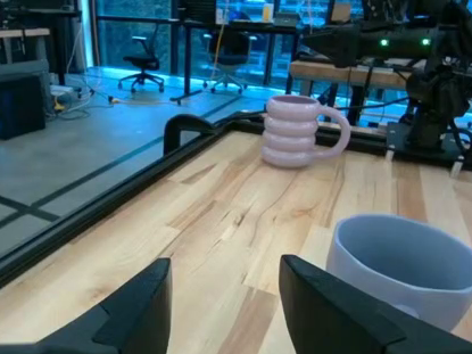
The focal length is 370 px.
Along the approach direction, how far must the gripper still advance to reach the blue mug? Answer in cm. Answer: 14.0 cm.
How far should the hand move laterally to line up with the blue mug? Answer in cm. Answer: 14.9 cm right.
